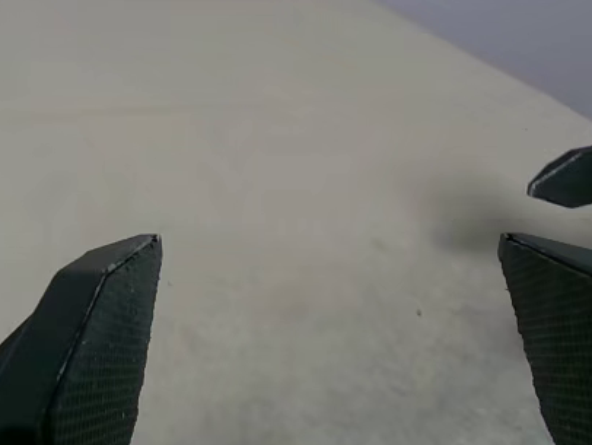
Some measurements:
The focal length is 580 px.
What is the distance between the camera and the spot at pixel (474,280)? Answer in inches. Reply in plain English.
The spot at pixel (474,280) sits about 10.4 inches away.

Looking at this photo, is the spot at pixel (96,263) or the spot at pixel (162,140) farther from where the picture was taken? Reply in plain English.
The spot at pixel (162,140) is further away.

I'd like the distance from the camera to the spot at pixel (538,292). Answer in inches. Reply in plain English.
3.6 inches from the camera.

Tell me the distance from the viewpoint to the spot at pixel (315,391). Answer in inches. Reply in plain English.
It's roughly 7.4 inches from the lens.

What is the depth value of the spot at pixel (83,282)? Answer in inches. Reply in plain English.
Around 2.9 inches.

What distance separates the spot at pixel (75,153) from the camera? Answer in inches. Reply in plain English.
That's 9.7 inches.

